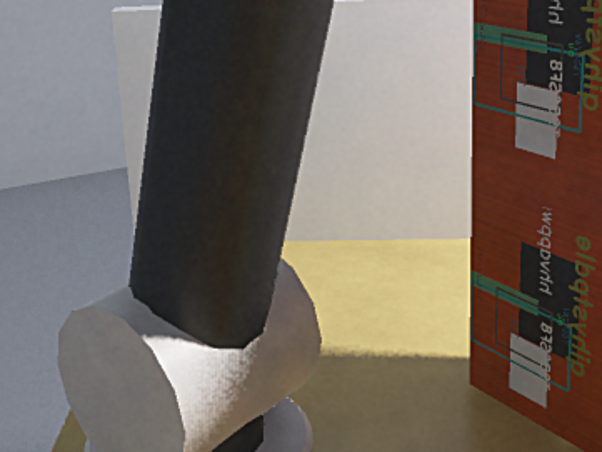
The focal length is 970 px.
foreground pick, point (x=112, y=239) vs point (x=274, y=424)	point (x=274, y=424)
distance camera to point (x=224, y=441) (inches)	22.3
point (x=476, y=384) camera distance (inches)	27.8
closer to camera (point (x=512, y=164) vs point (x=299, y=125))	point (x=299, y=125)
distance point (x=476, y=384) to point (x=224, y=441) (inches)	8.6
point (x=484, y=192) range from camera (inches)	25.3
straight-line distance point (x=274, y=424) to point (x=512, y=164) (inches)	8.6
